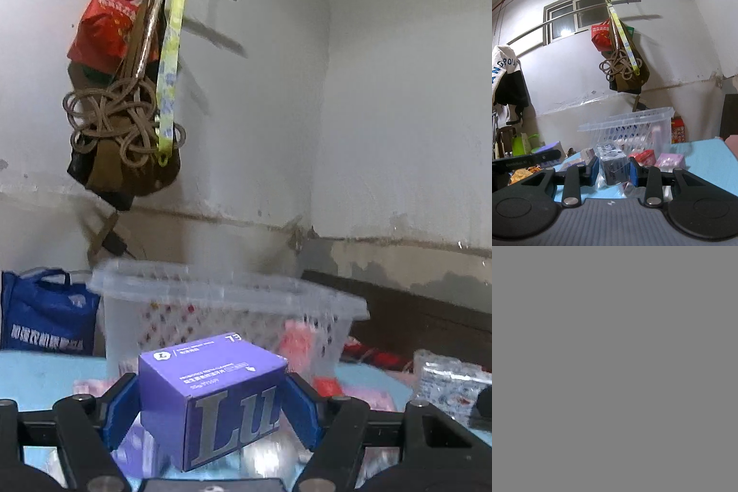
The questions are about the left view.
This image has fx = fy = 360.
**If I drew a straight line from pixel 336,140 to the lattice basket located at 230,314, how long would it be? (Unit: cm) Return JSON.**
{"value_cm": 136.5}

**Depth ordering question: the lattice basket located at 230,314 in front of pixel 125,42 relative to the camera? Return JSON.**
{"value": true}

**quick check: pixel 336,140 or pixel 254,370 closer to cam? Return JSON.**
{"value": "pixel 254,370"}

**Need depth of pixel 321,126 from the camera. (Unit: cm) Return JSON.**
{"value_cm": 156.5}

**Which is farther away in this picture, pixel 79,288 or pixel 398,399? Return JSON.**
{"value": "pixel 79,288"}

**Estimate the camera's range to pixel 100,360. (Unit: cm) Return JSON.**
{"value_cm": 40.9}

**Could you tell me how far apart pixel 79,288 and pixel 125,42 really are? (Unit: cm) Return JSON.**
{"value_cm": 67.6}

